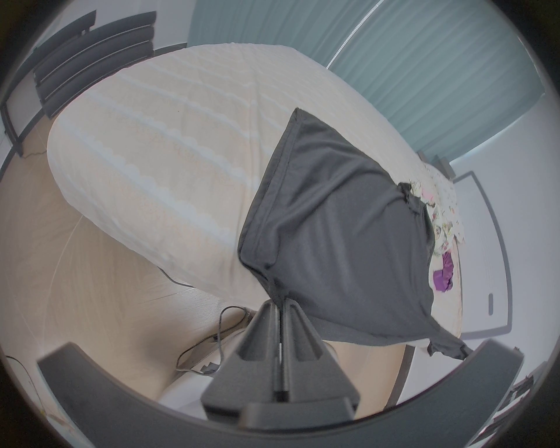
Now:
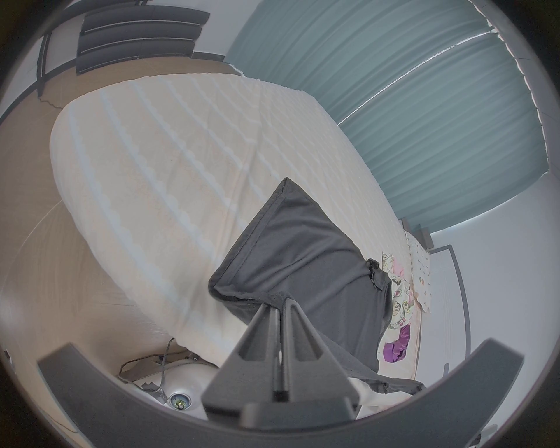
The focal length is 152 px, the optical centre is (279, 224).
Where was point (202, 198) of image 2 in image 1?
[220, 133]
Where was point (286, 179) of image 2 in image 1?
[297, 110]
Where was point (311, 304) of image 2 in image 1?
[360, 221]
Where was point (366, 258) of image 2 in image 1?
[396, 182]
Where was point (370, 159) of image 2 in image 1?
[370, 96]
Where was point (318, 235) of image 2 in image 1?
[345, 157]
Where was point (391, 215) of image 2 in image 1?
[406, 147]
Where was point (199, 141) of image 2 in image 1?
[199, 93]
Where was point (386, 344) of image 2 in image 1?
[434, 272]
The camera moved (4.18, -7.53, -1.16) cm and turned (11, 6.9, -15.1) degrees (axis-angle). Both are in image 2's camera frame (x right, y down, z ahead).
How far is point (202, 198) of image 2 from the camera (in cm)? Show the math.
In image 1: (220, 133)
Lens distortion: too large to triangulate
Estimated depth ≈ 22.0 cm
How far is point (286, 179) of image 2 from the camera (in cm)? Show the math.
In image 1: (297, 110)
Lens distortion: too large to triangulate
Estimated depth ≈ 34.8 cm
